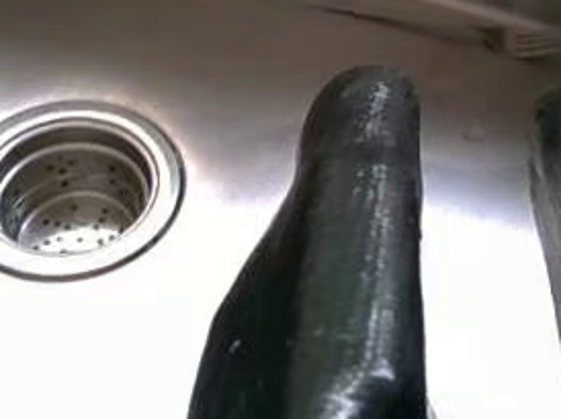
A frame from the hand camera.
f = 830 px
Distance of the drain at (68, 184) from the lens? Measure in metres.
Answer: 0.433 m.
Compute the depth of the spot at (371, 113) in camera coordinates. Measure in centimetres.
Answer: 8.2 cm.
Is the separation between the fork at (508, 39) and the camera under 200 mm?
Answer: Nope.
